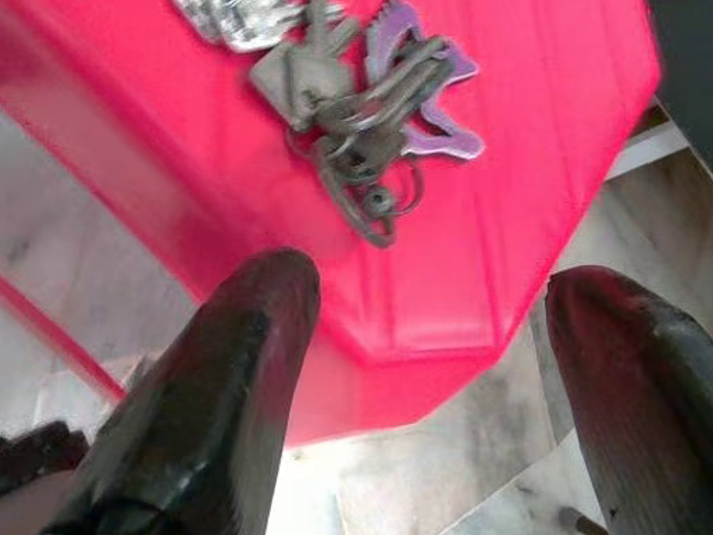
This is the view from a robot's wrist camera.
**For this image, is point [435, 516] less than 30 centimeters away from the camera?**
No

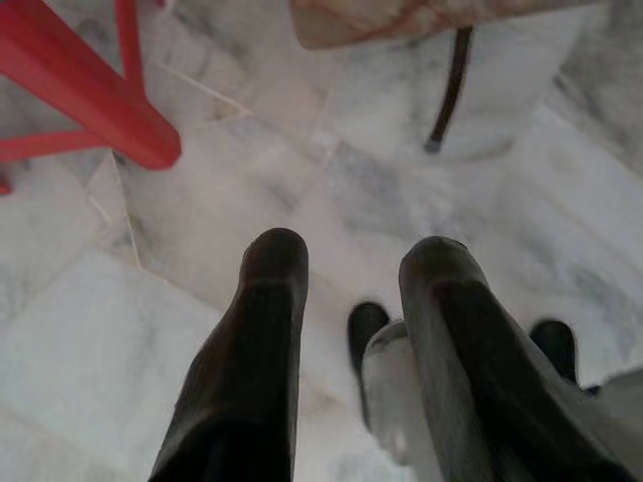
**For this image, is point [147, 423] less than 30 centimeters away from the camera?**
No

